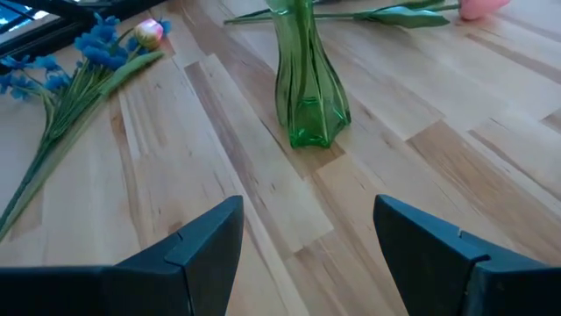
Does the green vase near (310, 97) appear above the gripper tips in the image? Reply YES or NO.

YES.

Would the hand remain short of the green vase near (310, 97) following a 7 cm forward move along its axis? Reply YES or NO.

YES.

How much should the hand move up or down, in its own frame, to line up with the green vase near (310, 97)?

Up by 2.3 cm.

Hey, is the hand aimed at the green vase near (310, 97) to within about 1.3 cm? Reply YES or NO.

NO.

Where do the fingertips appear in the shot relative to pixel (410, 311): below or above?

Above.

